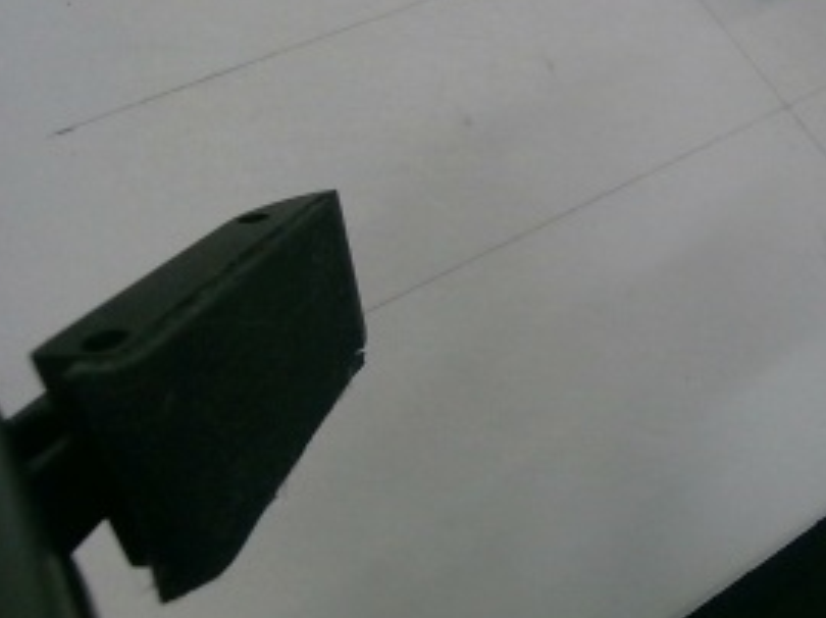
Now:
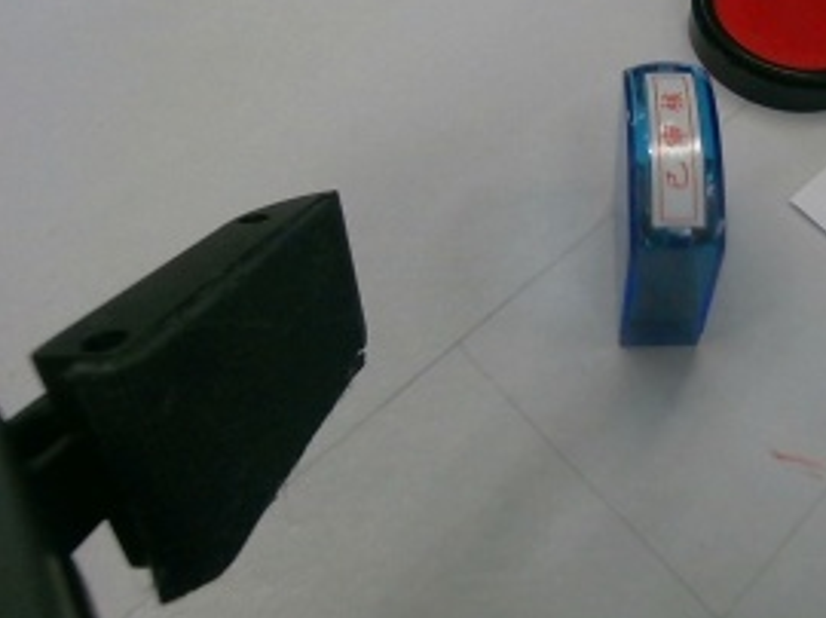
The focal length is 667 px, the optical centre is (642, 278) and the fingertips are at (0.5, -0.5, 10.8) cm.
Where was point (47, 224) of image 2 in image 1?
out of view
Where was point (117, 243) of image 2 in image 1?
out of view
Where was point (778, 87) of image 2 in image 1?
out of view
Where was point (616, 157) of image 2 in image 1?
out of view
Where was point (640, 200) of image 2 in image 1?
out of view
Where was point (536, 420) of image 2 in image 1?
out of view
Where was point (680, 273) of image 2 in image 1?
out of view
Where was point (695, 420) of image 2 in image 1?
[795, 4]
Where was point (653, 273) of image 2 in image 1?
out of view
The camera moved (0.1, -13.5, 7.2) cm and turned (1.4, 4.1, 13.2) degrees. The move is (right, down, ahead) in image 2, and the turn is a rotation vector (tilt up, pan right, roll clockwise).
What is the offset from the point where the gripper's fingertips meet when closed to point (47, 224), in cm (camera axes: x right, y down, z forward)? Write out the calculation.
Match in image 1: out of view, so can't triangulate
Depth ~ 17.8 cm
Right of the camera ~ -16.1 cm
Down from the camera ~ -1.5 cm
Offset = (right, down, depth) - fingertips = (-16.1, -1.5, 17.8) - (0.5, -0.5, 10.8) = (-16.6, -1.0, 7.0) cm
Between the fingers? no
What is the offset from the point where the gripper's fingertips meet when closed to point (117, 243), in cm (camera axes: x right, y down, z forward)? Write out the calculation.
Match in image 1: out of view, so can't triangulate
Depth ~ 17.8 cm
Right of the camera ~ -14.2 cm
Down from the camera ~ -1.0 cm
Offset = (right, down, depth) - fingertips = (-14.2, -1.0, 17.8) - (0.5, -0.5, 10.8) = (-14.7, -0.5, 7.0) cm
Between the fingers? no
